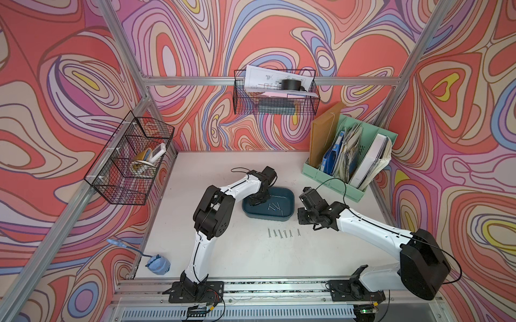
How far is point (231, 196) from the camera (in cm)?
57.8
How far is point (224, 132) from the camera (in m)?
1.171
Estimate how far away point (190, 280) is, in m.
0.641
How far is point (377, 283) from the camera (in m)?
0.581
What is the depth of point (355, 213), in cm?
56.9
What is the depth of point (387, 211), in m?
1.026
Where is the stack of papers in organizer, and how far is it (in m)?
(352, 133), 0.948 m
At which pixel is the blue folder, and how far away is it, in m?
(329, 161), 1.002 m
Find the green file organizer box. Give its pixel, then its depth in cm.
(349, 156), 91.1 cm
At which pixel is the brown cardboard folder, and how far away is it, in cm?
(323, 127), 88.9 cm
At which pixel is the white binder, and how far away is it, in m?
(376, 148), 0.873 m
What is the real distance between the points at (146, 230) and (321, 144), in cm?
98.5
